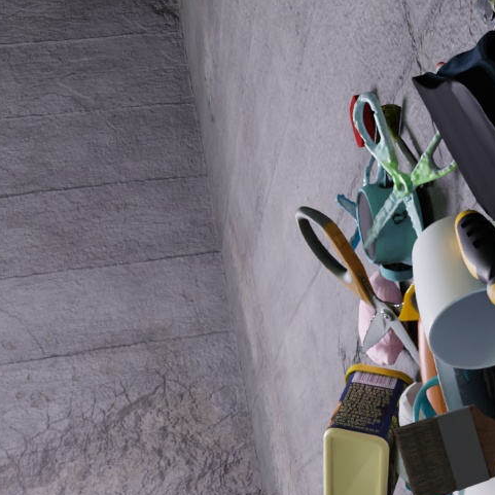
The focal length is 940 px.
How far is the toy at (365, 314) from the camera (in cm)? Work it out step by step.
Endpoints: (377, 273), (379, 366)
Physical span ≈ 9.8 cm
Apparent span = √((379 - 377)² + (366 - 273)²) = 93 px
Depth = focal length × physical span / apparent span = 940 × 9.8 / 93 = 99.1 cm
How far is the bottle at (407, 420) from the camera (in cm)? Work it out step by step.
Endpoints: (414, 381), (402, 481)
Physical span ≈ 10.0 cm
Apparent span = √((414 - 402)² + (481 - 381)²) = 101 px
Depth = focal length × physical span / apparent span = 940 × 10.0 / 101 = 93.1 cm
